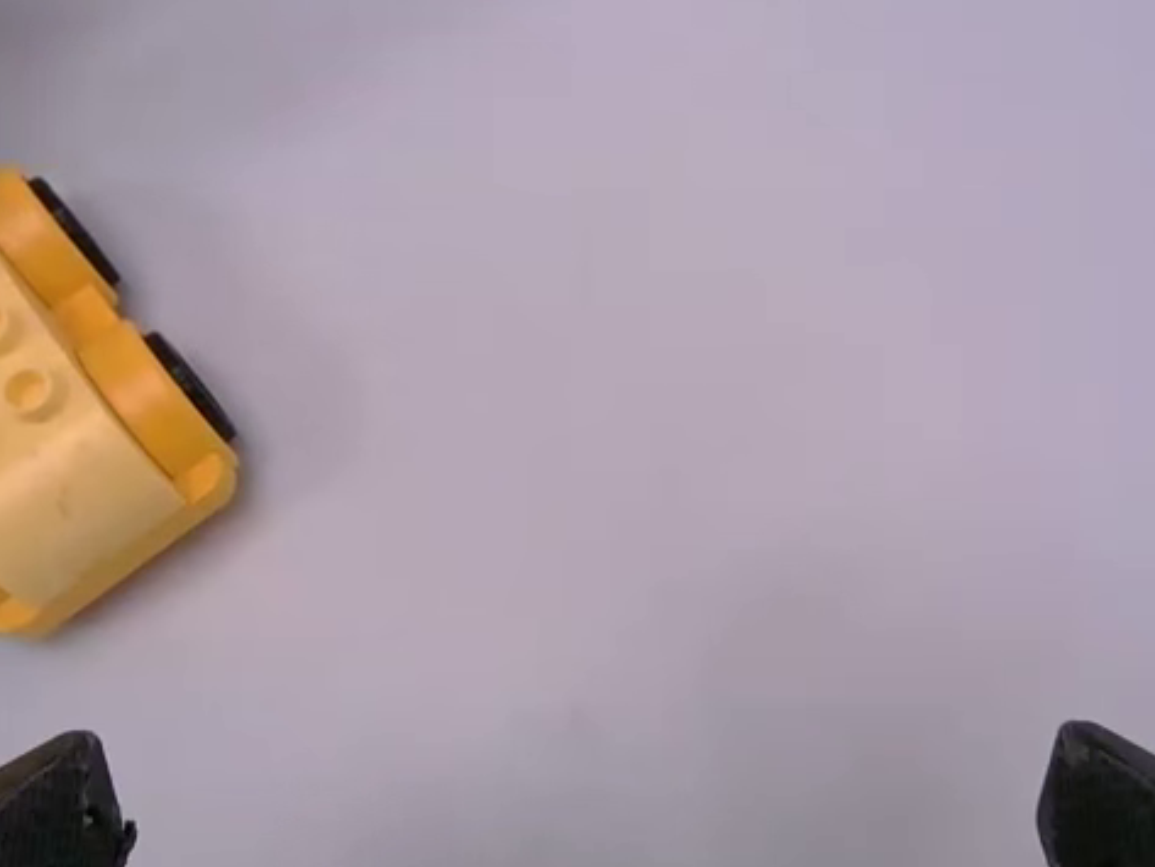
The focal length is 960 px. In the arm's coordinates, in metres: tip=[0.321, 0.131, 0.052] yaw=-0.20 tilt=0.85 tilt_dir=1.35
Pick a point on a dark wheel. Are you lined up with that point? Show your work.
Dark wheel: pixel (42, 189)
Where the gripper would land if lowered straight down: (573, 808)
Error right in the image ≈ -0.108 m
Error up in the image ≈ 0.117 m
Image right, in the arm's axes = (cos(yaw), sin(yaw)) = (cos(-0.20), sin(-0.20)) = (0.980, -0.199)
Image up, in the arm's axes = (-sin(yaw), cos(yaw)) = (0.199, 0.980)
Move = error right × image right + error up × image up = -0.108 × (0.980, -0.199) + 0.117 × (0.199, 0.980) = (-0.083, 0.136) m
Target = tip + move = (0.321, 0.131) + (-0.083, 0.136) = (0.238, 0.267) m
Distance to move = √((-0.083)² + 0.136²) = 0.159 m
Lined up (within 0.02 m)? 0.159 ≥ 0.02, so no
